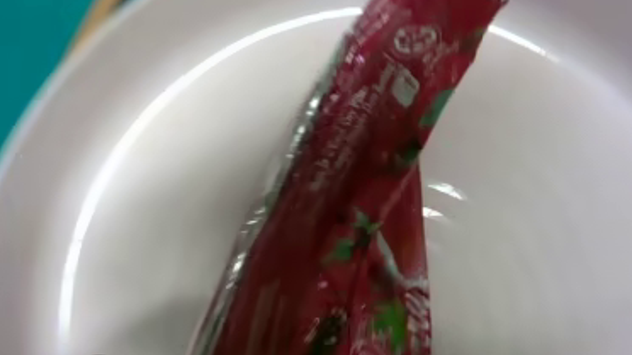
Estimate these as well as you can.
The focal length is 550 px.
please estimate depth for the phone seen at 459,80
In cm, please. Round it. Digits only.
not found
